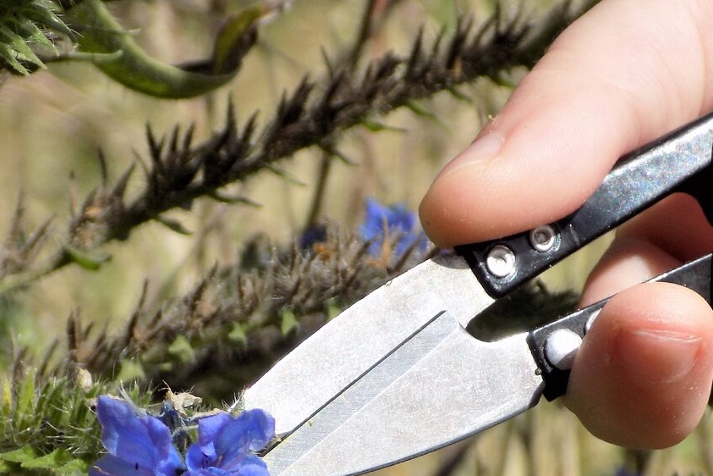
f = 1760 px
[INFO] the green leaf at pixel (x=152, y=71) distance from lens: 241 millimeters
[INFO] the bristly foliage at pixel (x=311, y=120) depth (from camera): 247 millimeters
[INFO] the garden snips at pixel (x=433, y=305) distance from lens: 235 millimeters
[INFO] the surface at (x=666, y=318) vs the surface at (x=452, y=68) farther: the surface at (x=452, y=68)
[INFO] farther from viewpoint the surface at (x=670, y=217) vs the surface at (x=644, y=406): the surface at (x=670, y=217)
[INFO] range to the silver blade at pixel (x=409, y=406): 230 millimeters
